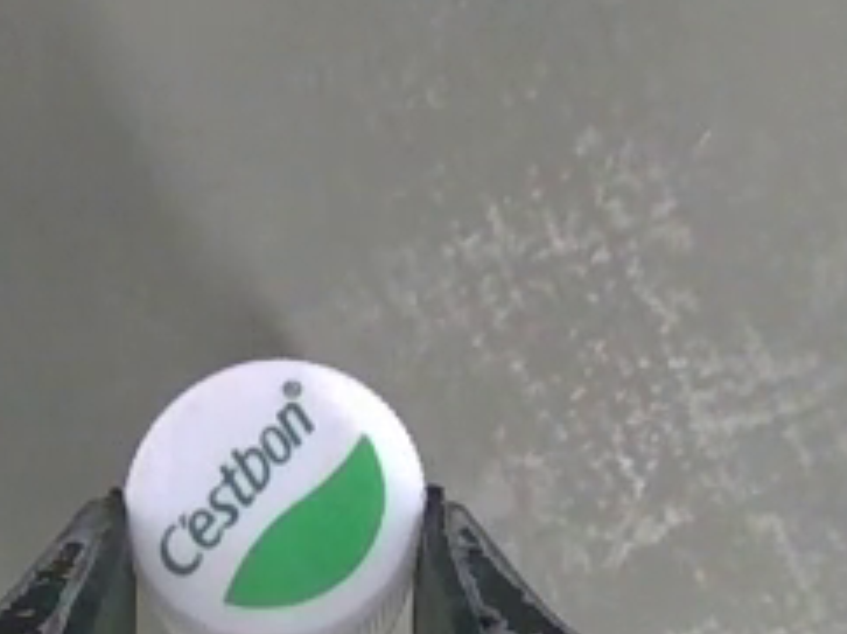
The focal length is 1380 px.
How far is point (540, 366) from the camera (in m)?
0.179
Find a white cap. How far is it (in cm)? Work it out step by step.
Location: (274, 492)
Opposite edges: (131, 528), (418, 528)
Apparent size = 418 - 131 = 287 px
Real size ≈ 2.9 cm
Depth = focal length · real size / apparent size = 1380 · 2.9 / 287 = 13.9 cm
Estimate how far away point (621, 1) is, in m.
0.173
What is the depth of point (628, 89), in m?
0.175
